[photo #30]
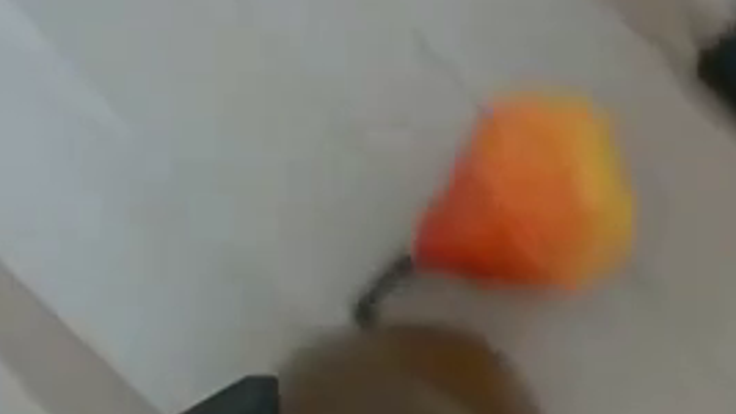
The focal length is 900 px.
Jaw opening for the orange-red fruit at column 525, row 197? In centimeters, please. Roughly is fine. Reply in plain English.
About 3 cm, judging by the image.

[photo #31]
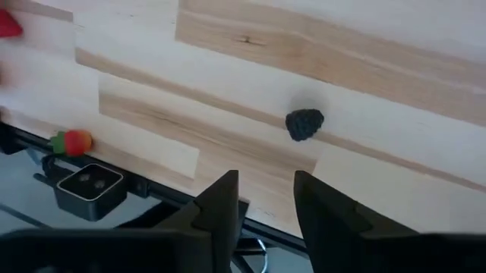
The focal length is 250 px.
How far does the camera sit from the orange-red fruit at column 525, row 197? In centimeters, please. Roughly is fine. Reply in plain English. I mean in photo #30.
The camera is 13 cm from the orange-red fruit at column 525, row 197.

